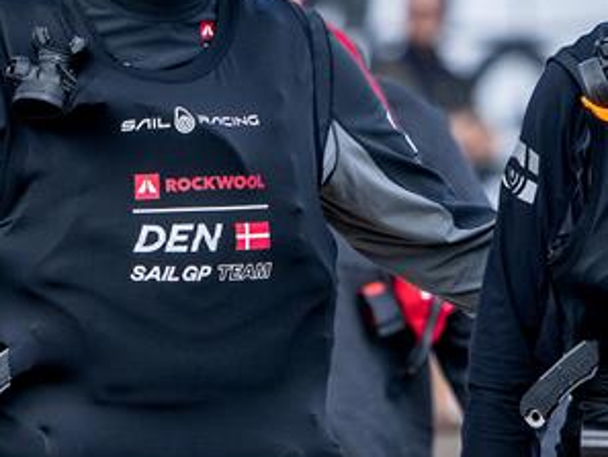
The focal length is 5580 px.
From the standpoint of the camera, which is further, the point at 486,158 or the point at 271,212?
the point at 486,158

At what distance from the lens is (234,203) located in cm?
903

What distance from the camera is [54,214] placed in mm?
8933

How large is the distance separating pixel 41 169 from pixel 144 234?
20 centimetres

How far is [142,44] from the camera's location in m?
9.28

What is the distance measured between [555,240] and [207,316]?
80cm

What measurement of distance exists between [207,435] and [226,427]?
4 centimetres

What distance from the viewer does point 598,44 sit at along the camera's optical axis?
369 inches

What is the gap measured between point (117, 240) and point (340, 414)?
3.23m

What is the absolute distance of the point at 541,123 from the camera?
949 cm

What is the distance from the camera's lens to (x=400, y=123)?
39.1 feet

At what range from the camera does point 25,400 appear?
8.86 metres

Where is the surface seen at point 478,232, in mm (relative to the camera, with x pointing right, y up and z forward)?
(322, -8, 10347)

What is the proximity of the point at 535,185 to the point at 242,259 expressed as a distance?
72 cm

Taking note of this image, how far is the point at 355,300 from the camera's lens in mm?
12222

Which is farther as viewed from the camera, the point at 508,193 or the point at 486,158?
the point at 486,158

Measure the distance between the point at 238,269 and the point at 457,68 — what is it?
26.9 metres

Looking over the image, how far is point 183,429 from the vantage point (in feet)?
29.1

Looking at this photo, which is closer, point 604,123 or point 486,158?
point 604,123

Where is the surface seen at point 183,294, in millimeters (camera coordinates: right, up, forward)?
(-193, -105, 8916)

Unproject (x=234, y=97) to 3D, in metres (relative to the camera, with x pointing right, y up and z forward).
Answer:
(-0.11, 0.22, 9.21)
